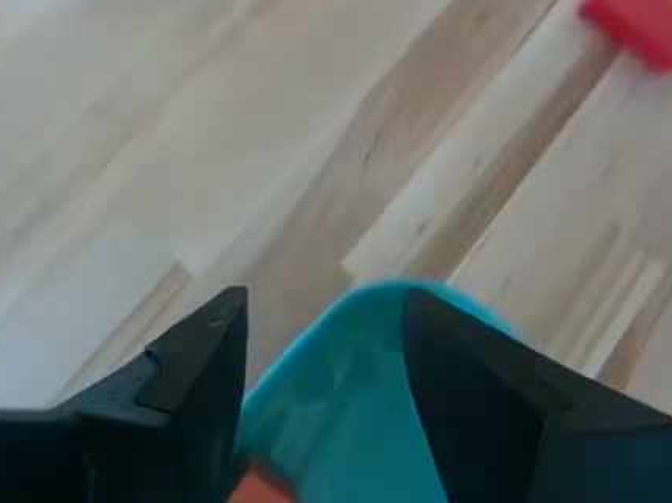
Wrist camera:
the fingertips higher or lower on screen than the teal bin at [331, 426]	higher
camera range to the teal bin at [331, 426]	22.2 cm
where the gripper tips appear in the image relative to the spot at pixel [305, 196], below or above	below
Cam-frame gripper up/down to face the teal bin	down
